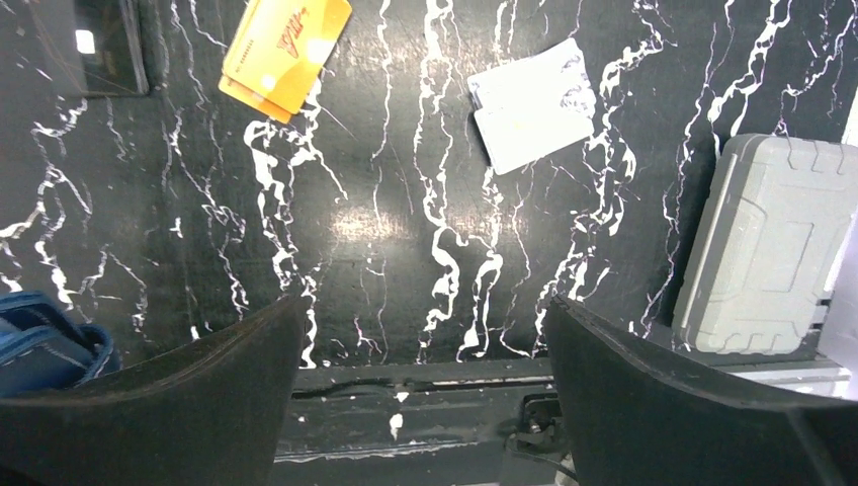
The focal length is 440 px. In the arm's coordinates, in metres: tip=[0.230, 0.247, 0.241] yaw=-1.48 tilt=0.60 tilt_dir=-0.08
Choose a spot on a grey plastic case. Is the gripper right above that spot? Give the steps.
Grey plastic case: pixel (779, 244)
Spot straight below the gripper: (392, 194)
Offset right in the picture ≈ 0.337 m
Offset up in the picture ≈ -0.045 m
Picture right, in the arm's axes = (cos(yaw), sin(yaw)) = (cos(-1.48), sin(-1.48)) = (0.091, -0.996)
Picture up, in the arm's axes = (-sin(yaw), cos(yaw)) = (0.996, 0.091)
Move = offset right * picture right + offset up * picture up = 0.337 * (0.091, -0.996) + (-0.045) * (0.996, 0.091) = (-0.014, -0.340) m
New position = tip + move = (0.230, 0.247) + (-0.014, -0.340) = (0.216, -0.093) m
Distance to move = sqrt((-0.014)^2 + (-0.340)^2) = 0.340 m
Lined up (within 0.02 m)? 0.340 >= 0.02, so no
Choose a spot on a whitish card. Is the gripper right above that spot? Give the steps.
Whitish card: pixel (531, 112)
Spot straight below the gripper: (392, 194)
Offset right in the picture ≈ 0.110 m
Offset up in the picture ≈ 0.064 m
Picture right, in the arm's axes = (cos(yaw), sin(yaw)) = (cos(-1.48), sin(-1.48)) = (0.091, -0.996)
Picture up, in the arm's axes = (-sin(yaw), cos(yaw)) = (0.996, 0.091)
Move = offset right * picture right + offset up * picture up = 0.110 * (0.091, -0.996) + 0.064 * (0.996, 0.091) = (0.074, -0.104) m
New position = tip + move = (0.230, 0.247) + (0.074, -0.104) = (0.304, 0.143) m
Distance to move = sqrt(0.074^2 + (-0.104)^2) = 0.128 m
Lined up (within 0.02 m)? 0.128 >= 0.02, so no
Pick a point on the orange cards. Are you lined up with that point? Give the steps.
Orange cards: pixel (283, 46)
Spot straight below the gripper: (392, 194)
Offset right in the picture ≈ -0.074 m
Offset up in the picture ≈ 0.109 m
Picture right, in the arm's axes = (cos(yaw), sin(yaw)) = (cos(-1.48), sin(-1.48)) = (0.091, -0.996)
Picture up, in the arm's axes = (-sin(yaw), cos(yaw)) = (0.996, 0.091)
Move = offset right * picture right + offset up * picture up = -0.074 * (0.091, -0.996) + 0.109 * (0.996, 0.091) = (0.102, 0.084) m
New position = tip + move = (0.230, 0.247) + (0.102, 0.084) = (0.332, 0.331) m
Distance to move = sqrt(0.102^2 + 0.084^2) = 0.132 m
Lined up (within 0.02 m)? 0.132 >= 0.02, so no
